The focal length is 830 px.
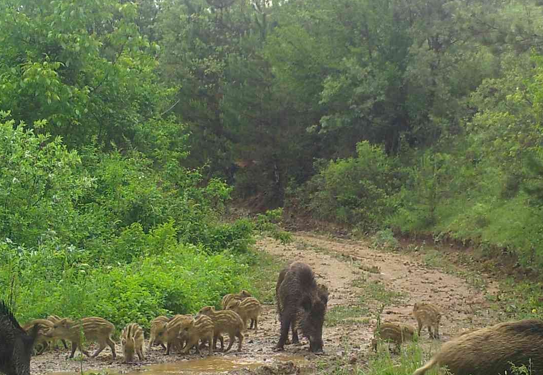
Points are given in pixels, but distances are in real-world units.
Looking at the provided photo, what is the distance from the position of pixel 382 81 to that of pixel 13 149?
21.5 metres

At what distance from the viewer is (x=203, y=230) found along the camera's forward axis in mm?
21306

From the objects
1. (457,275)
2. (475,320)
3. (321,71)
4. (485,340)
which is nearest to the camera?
(485,340)

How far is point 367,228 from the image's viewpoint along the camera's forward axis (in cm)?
3257

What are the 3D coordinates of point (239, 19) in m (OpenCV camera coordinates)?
(-1.61, -8.47, 42.27)

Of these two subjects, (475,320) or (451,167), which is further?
(451,167)

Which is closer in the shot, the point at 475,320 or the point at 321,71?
the point at 475,320

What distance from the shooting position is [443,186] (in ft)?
101

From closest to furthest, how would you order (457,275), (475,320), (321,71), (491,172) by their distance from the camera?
(475,320)
(457,275)
(491,172)
(321,71)

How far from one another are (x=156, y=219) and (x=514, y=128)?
8.89 metres

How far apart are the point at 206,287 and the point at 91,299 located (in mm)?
2806

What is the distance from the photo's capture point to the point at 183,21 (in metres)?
42.7

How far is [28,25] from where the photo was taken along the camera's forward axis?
23847 mm

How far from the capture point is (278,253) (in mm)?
25176

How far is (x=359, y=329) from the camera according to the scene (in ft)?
45.3

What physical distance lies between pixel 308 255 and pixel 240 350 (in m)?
12.7

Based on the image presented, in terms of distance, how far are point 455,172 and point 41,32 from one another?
51.8 ft

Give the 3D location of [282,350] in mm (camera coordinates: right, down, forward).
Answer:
(162, 2378, 12060)

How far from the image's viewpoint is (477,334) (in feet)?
22.4

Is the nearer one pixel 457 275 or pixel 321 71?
pixel 457 275

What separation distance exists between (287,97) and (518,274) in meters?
21.1

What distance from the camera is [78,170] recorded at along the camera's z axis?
20.6 m

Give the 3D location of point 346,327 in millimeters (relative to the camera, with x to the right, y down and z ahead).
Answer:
(1270, 2379, 14032)
